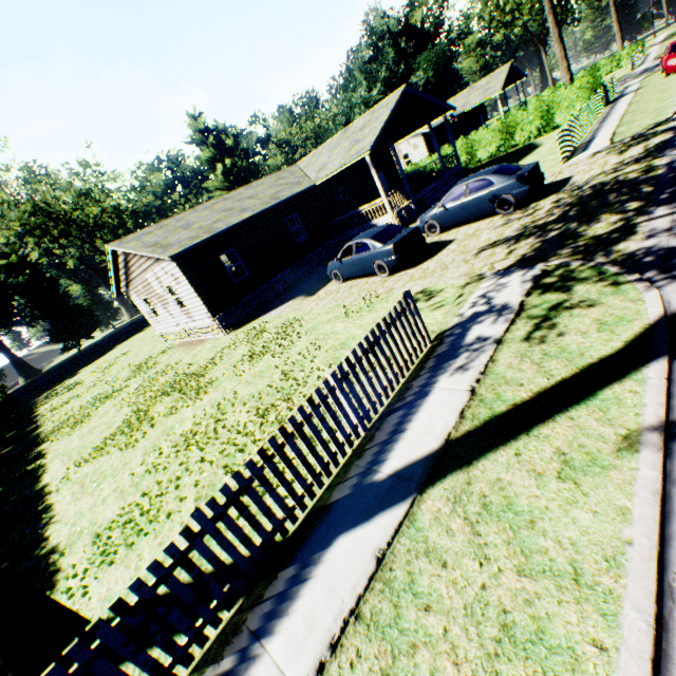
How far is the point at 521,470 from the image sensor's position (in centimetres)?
372

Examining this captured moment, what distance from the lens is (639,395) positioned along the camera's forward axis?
3816 mm

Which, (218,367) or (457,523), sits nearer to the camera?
(457,523)

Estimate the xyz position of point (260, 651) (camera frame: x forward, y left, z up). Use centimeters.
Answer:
(340, 78, -315)

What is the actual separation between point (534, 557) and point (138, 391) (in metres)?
17.0

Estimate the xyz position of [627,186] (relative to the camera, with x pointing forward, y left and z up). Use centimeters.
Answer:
(920, -789, 412)

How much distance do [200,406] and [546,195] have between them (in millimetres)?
13817

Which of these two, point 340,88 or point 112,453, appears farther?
point 340,88

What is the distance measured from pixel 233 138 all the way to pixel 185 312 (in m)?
59.4

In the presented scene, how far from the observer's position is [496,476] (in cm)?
379

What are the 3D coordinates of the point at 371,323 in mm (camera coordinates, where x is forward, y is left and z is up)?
(9625, -947, 406)

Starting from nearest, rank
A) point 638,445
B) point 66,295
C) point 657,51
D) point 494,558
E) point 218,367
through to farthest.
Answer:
1. point 494,558
2. point 638,445
3. point 218,367
4. point 657,51
5. point 66,295

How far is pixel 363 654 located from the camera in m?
2.96

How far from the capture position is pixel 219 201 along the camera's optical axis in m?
21.7

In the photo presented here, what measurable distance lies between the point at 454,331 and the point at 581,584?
4.74 m

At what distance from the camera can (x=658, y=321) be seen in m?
4.60

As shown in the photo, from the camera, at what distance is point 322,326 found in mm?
11398

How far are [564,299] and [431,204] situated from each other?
16.2 m

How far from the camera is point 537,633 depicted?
101 inches

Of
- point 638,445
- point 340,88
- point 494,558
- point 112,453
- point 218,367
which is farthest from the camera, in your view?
point 340,88

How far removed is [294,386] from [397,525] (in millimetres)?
5071

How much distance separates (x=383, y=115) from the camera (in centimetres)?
1867
